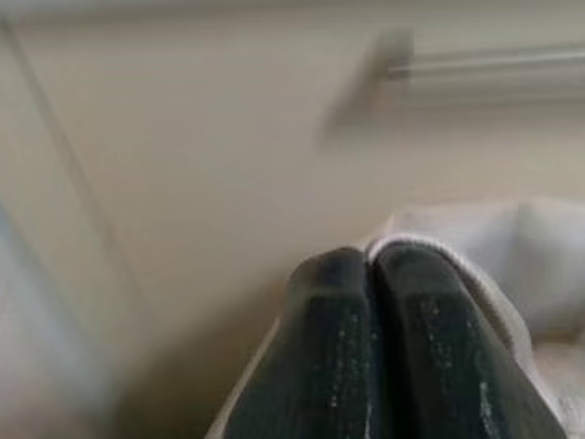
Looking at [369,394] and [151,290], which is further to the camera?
[151,290]

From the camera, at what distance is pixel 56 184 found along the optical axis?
0.397 m

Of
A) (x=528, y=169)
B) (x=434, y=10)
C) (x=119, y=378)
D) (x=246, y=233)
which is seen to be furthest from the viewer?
(x=119, y=378)

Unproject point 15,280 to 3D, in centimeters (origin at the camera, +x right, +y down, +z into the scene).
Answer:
(-17.3, 3.8, 41.5)

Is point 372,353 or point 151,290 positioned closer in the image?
point 372,353

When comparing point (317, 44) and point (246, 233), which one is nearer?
point (317, 44)

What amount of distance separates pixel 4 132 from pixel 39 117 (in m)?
0.025

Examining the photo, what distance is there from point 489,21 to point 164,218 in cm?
22.8

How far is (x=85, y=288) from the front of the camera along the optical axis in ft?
1.547

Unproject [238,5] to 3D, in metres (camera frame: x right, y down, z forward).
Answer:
(-0.025, -0.097, 0.298)

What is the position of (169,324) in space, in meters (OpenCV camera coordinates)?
(-0.094, 0.080, 0.507)

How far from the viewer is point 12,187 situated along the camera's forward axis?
1.310ft

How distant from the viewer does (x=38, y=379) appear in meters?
0.431

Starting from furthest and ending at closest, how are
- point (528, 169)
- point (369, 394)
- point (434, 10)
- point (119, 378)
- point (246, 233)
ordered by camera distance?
point (119, 378) → point (246, 233) → point (528, 169) → point (434, 10) → point (369, 394)

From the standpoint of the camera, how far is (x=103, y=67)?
331 millimetres

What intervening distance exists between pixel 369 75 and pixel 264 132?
0.068m

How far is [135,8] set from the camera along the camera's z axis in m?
0.304

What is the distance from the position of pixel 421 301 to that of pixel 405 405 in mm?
11

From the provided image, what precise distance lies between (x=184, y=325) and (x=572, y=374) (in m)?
0.292

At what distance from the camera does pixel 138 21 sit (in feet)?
1.015

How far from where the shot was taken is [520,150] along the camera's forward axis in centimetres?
34.9

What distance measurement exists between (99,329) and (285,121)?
0.836ft

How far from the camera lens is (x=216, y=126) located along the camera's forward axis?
35.6cm
